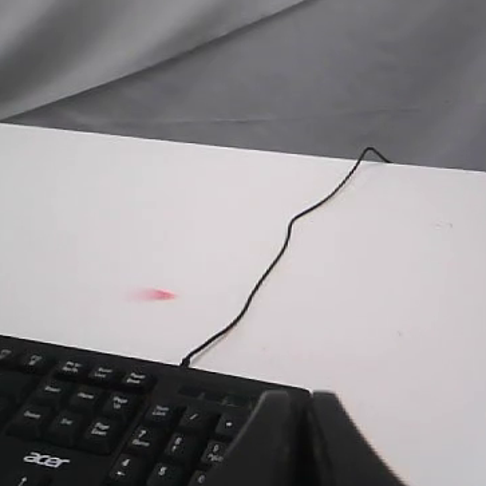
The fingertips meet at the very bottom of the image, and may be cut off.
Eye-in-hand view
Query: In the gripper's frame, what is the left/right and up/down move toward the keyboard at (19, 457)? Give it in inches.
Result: left 5.1 and down 4.4
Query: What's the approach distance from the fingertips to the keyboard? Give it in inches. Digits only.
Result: 6.7
